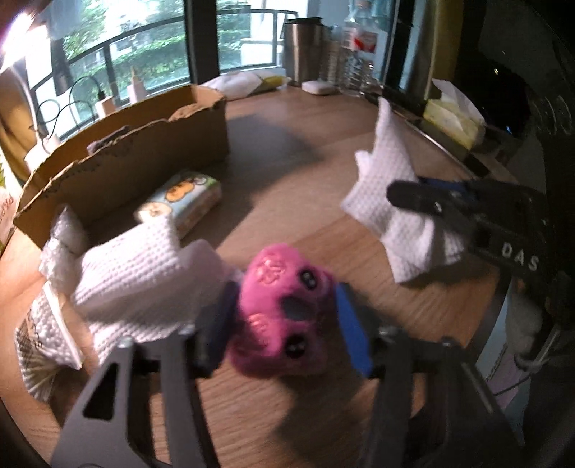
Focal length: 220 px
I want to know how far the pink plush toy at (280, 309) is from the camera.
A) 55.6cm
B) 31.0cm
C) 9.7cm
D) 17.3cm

C)

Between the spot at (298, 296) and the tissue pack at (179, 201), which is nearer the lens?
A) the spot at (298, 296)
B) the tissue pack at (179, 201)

A)

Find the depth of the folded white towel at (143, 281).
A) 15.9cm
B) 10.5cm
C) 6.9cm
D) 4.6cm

B)

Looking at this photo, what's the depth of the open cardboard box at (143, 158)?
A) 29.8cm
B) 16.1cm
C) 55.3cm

B)

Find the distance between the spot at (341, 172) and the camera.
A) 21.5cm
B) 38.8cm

A)

